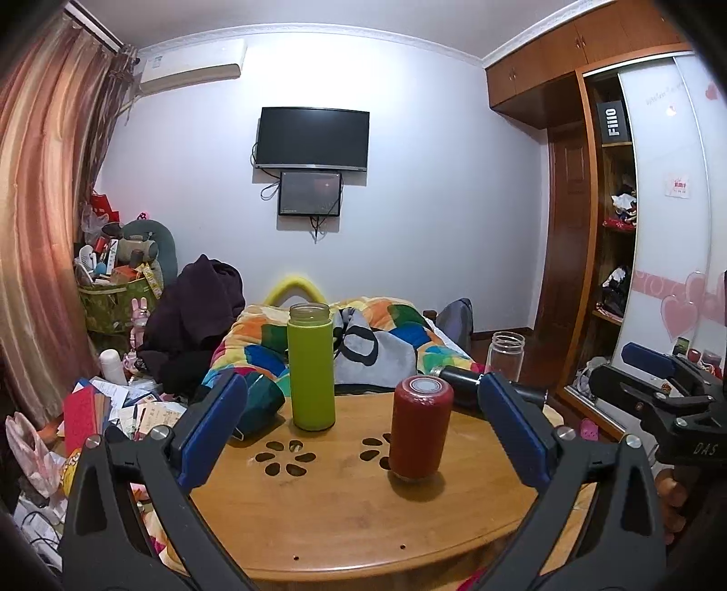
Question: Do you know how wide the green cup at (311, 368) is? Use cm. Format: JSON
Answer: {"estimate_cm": 6.1}

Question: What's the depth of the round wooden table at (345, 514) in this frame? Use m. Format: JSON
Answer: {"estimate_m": 0.222}

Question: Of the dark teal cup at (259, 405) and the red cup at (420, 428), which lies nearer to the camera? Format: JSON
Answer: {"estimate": "red cup"}

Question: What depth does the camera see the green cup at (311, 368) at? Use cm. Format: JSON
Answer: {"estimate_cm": 35.5}

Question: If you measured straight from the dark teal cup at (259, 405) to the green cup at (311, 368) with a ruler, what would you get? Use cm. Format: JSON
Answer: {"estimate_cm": 9.2}

